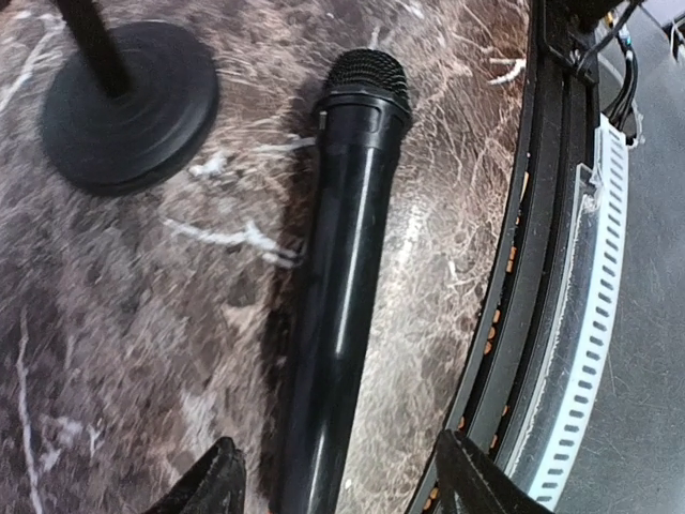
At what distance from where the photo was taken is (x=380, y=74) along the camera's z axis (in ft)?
0.516

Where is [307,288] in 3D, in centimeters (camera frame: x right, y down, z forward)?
(-1.1, 1.3, 15.6)

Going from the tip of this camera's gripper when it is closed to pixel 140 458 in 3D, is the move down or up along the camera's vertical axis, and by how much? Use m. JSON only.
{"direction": "down", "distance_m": 0.050}

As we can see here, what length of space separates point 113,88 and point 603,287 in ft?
1.107

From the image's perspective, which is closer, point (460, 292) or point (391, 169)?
point (391, 169)

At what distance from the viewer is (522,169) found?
0.222m

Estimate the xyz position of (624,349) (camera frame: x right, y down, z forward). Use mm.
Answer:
(231, 72, 222)

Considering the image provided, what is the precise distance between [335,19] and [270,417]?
0.242 m

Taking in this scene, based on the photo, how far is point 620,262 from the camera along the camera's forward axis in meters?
0.231

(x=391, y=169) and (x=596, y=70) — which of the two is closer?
(x=391, y=169)

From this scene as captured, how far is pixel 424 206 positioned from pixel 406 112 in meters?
0.059

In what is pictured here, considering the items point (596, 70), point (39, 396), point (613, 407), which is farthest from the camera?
point (596, 70)

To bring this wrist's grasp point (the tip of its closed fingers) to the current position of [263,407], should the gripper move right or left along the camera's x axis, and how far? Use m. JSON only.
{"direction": "left", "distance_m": 0.037}

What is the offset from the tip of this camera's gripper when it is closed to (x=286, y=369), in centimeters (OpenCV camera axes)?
(-2.4, -0.4, 6.6)

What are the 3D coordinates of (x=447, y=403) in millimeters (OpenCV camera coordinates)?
(65, 82, 190)

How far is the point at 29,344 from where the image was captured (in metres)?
0.148

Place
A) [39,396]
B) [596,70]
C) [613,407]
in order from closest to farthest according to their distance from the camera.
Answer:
[39,396] < [613,407] < [596,70]

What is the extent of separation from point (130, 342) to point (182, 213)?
0.071 m

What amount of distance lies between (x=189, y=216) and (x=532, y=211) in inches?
8.24

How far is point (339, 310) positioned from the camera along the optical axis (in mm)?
152

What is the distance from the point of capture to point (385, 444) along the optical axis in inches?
7.10

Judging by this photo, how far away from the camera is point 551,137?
9.10 inches

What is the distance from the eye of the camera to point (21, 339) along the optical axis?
0.147 metres

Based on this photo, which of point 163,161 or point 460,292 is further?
point 460,292

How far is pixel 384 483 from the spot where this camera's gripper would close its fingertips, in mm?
114

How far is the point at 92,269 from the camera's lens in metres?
0.162

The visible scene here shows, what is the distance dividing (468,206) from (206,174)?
15.0cm
